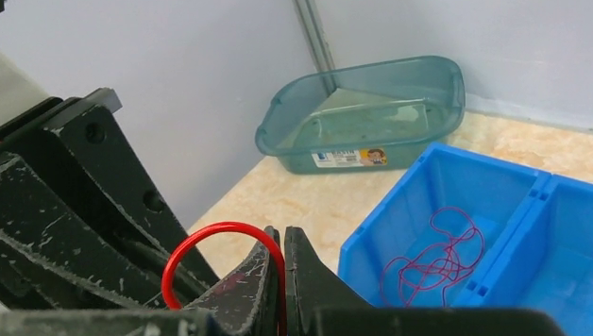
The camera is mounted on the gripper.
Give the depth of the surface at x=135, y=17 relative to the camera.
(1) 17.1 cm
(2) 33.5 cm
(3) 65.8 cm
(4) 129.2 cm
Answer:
(3) 65.8 cm
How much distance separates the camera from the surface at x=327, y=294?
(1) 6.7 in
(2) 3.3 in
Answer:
(2) 3.3 in
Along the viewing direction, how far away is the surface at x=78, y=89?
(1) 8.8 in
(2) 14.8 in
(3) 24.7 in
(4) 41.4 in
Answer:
(3) 24.7 in
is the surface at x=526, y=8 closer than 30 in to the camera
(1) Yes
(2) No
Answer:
(1) Yes
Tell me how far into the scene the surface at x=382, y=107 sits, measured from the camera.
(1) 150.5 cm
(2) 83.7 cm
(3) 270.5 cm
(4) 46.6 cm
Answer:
(2) 83.7 cm
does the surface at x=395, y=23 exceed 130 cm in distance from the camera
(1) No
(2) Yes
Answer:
(1) No
